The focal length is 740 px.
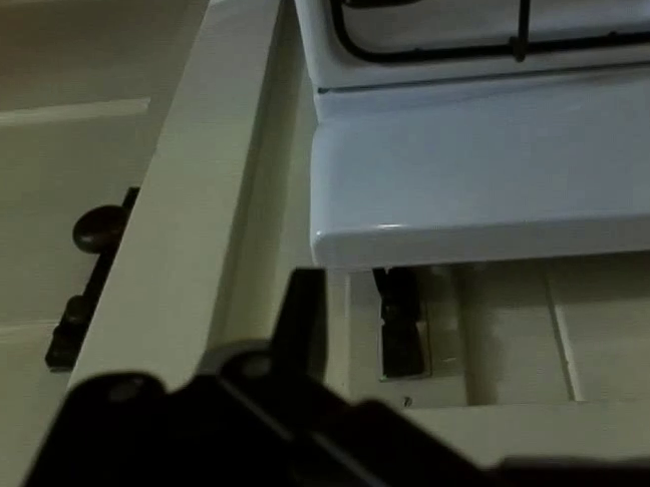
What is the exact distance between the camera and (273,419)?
10.4 cm

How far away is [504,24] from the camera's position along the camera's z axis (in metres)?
0.448

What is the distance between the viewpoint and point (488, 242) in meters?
0.441

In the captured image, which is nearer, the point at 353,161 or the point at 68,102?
the point at 353,161

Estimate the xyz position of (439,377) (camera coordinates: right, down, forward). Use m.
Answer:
(0.073, 0.085, 0.465)

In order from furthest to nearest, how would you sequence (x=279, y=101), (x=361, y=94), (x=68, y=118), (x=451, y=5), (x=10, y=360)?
1. (x=68, y=118)
2. (x=279, y=101)
3. (x=10, y=360)
4. (x=361, y=94)
5. (x=451, y=5)

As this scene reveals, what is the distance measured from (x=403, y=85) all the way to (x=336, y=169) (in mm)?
74

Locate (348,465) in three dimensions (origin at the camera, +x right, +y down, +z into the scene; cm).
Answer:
(0.3, 2.6, 8.7)

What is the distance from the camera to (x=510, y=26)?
1.471 ft

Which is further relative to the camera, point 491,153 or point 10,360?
point 10,360

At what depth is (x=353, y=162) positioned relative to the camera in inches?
18.50

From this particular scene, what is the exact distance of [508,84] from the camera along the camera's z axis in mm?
473

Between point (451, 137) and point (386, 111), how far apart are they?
49 mm

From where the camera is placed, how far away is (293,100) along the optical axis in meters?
0.745

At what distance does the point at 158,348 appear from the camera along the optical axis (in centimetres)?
50.0

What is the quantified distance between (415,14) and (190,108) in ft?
1.058

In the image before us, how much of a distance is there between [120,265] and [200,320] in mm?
93

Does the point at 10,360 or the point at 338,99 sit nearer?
the point at 338,99

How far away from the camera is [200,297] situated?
0.529 metres

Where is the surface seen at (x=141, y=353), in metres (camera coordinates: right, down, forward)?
(-0.120, 0.072, 0.500)

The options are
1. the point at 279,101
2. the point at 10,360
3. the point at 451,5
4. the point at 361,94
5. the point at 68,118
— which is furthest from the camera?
the point at 68,118

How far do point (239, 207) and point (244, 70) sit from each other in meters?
0.207

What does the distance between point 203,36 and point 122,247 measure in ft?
1.056
